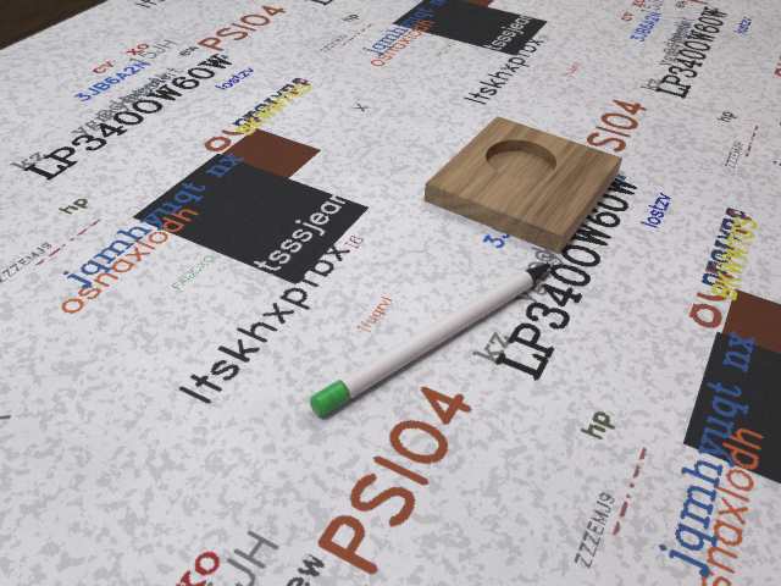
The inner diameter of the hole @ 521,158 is 0.033 meters.
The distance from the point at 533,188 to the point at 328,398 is 0.145 meters.
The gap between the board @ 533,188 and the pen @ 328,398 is 0.009 meters.
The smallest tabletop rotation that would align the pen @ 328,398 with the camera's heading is 48 deg.
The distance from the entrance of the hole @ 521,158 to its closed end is 0.006 meters.
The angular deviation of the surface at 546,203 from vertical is 90 deg.
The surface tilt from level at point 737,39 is 0 deg.
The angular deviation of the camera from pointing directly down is 47 deg.
